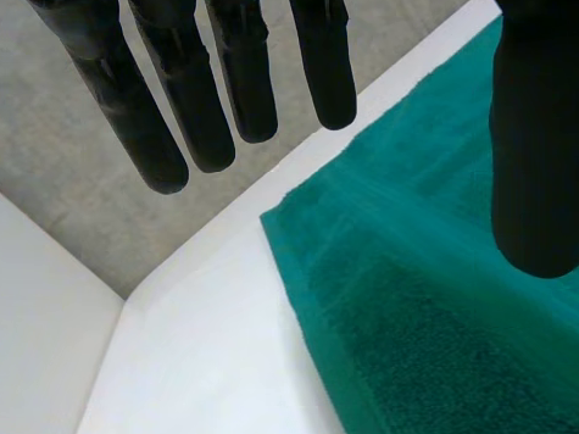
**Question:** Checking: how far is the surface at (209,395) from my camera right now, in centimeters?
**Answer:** 29.5

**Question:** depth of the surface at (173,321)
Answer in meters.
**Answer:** 0.455

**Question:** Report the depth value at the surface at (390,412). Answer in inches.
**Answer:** 7.0

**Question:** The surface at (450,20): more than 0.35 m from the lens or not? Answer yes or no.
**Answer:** Yes

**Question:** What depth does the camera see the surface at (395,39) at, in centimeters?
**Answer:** 65.6

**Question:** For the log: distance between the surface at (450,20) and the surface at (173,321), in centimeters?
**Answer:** 52.2

